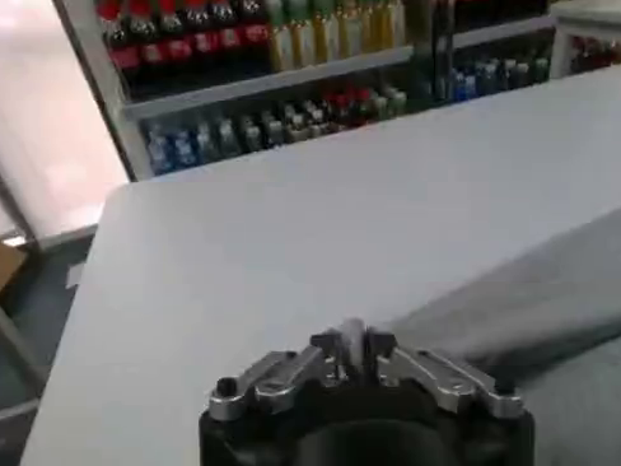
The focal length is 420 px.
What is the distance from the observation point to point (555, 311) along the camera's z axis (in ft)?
0.868

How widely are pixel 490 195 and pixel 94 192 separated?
188.0 centimetres

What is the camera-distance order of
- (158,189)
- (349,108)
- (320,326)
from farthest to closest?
(349,108)
(158,189)
(320,326)

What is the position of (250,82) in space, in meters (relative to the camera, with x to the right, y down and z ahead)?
(-0.173, -0.434, 1.222)

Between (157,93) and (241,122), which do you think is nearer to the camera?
(157,93)

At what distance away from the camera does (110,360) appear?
306 millimetres

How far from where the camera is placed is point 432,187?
17.26 inches

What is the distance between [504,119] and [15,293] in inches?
75.62

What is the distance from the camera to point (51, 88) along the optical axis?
5.462 ft

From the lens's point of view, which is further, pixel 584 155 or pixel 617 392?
pixel 584 155

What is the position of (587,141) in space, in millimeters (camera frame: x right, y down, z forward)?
(319, -105, 469)

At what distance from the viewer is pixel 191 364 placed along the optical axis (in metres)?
0.290

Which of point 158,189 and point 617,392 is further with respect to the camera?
point 158,189

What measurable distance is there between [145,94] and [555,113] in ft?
3.456

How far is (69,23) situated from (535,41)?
5.045 ft

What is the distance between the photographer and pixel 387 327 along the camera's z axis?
28.6 centimetres

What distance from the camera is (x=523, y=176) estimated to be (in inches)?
16.86

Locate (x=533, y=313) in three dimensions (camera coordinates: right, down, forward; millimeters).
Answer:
(146, 53, 267)

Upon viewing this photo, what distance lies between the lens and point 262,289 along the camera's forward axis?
34.6 centimetres

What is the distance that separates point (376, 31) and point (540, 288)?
1186 millimetres

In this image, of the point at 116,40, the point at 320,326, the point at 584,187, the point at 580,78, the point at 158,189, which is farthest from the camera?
the point at 116,40

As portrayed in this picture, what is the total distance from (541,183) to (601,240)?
4.02 inches

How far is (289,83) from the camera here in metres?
1.269
